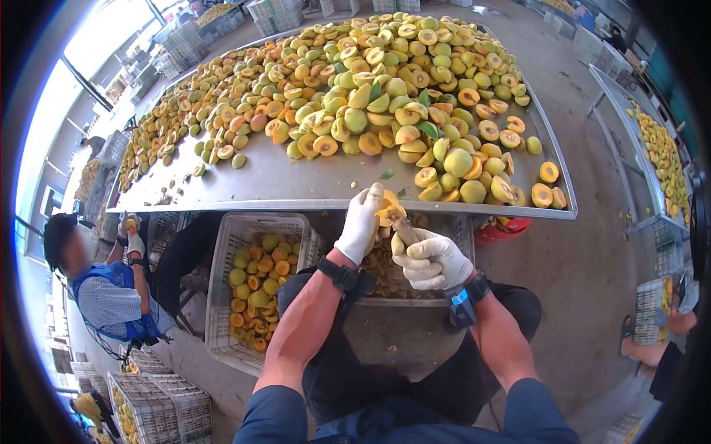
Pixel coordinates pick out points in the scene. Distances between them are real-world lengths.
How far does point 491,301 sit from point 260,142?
733mm

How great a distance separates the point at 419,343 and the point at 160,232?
136.2cm

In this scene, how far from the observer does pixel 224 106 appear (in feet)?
2.098

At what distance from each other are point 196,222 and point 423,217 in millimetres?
976

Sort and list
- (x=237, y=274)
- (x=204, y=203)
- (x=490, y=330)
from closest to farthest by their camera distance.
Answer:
1. (x=490, y=330)
2. (x=204, y=203)
3. (x=237, y=274)

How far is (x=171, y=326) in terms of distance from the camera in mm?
609

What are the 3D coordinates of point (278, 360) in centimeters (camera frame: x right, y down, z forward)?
(-12.6, 19.6, 28.2)

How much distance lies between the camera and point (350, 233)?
0.363 m

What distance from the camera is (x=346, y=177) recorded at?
54.7cm

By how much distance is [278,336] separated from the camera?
12.05 inches

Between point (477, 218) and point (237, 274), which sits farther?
point (237, 274)

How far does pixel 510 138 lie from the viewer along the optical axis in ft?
1.557

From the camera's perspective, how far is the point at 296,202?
1.654 ft

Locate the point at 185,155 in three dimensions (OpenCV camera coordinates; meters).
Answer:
(-0.738, -0.308, 0.695)

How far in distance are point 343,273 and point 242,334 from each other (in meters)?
0.643

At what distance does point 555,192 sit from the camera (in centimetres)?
40.9

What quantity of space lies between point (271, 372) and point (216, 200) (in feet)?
1.813

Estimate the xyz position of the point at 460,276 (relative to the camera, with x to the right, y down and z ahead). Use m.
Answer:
(0.155, 0.076, 0.335)

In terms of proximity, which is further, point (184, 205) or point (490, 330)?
point (184, 205)

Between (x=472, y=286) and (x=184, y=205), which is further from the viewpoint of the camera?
(x=184, y=205)

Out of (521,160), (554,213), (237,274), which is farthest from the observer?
(237,274)

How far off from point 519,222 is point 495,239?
0.375 ft

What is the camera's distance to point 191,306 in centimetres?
87.9
